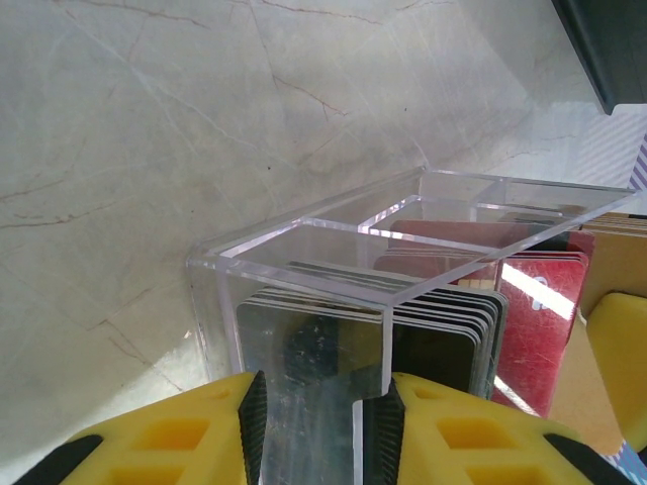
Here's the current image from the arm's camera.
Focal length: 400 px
> In camera terms, does the TCP go up or down to point at the red credit card at 542,287?
up
> How far does the camera sit from the red credit card at 542,287 (mm)?
about 102 mm
> Camera view: the red credit card at 542,287 left or right of the gripper?
right
